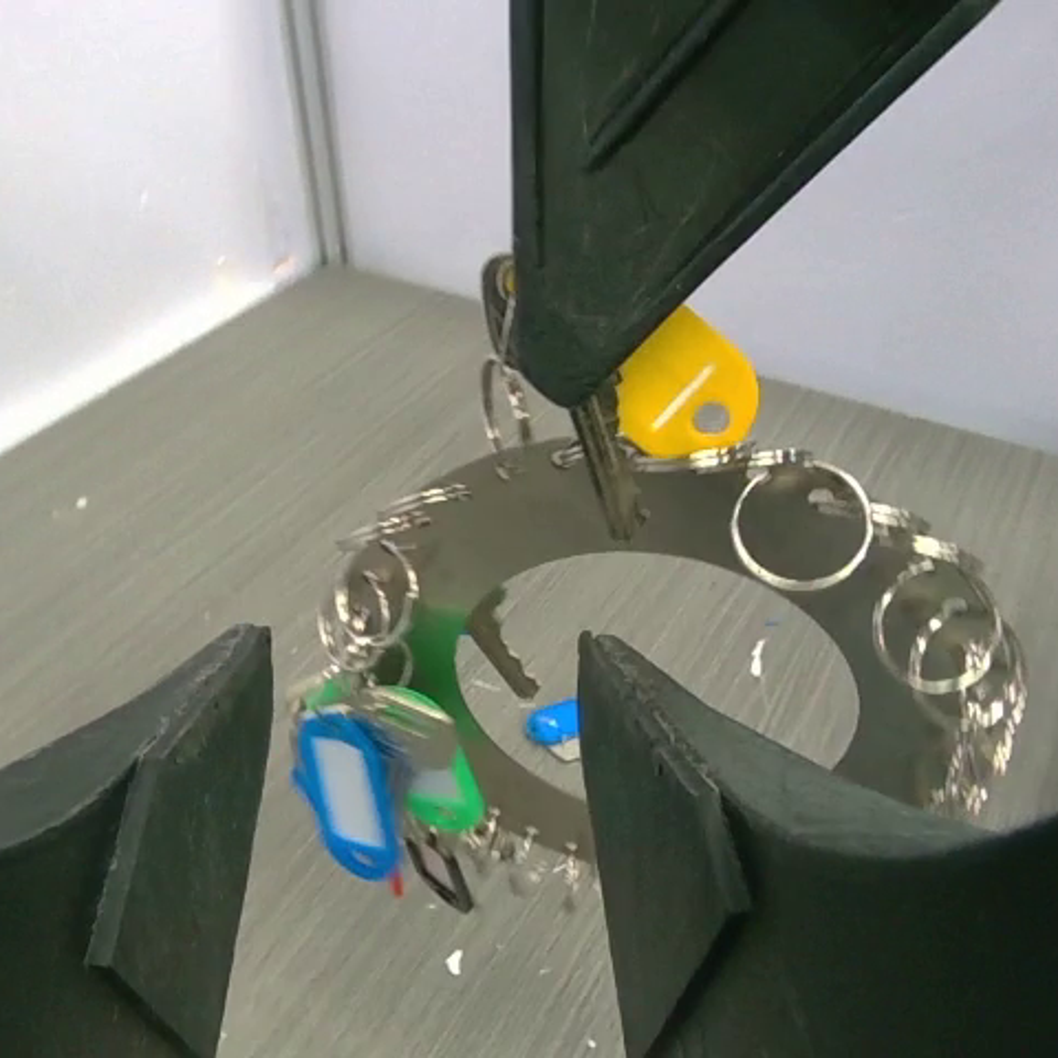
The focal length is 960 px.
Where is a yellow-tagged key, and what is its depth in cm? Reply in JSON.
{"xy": [688, 380], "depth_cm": 15.1}
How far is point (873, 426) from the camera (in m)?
0.677
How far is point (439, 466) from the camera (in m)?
0.671
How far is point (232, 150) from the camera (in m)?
0.840
